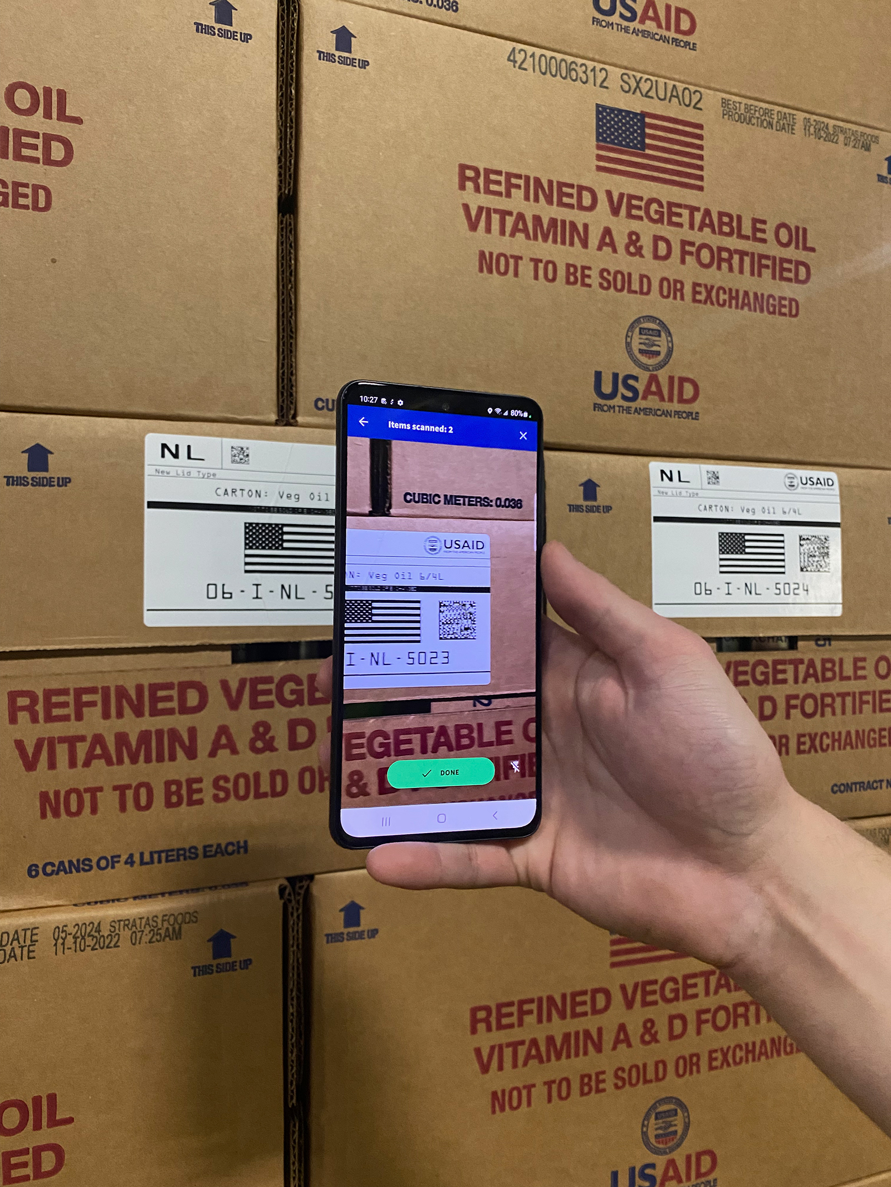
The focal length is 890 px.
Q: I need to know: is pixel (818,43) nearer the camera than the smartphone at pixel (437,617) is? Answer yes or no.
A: no
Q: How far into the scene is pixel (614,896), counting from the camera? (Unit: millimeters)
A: 311
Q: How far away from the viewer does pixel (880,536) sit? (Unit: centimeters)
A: 41.7
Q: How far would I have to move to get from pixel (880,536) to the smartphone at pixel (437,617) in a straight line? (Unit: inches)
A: 9.3
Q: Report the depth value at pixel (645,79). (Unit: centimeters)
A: 37.4
